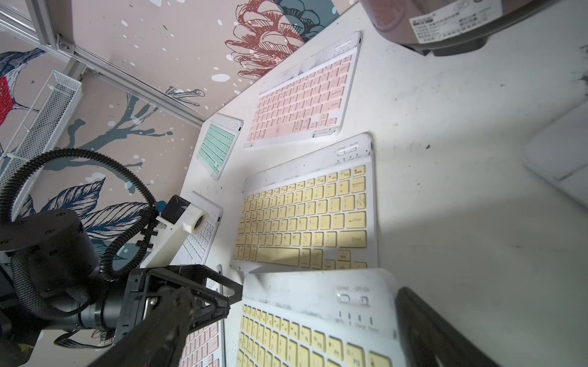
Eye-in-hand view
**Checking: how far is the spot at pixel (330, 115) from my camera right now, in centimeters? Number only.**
27.5

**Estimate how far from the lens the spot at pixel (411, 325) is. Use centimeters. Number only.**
8.3

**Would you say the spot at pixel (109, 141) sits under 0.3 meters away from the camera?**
no

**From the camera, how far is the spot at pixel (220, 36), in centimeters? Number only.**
47.8

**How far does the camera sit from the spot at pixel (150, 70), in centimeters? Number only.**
62.7

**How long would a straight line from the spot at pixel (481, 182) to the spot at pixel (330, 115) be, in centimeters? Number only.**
17.4

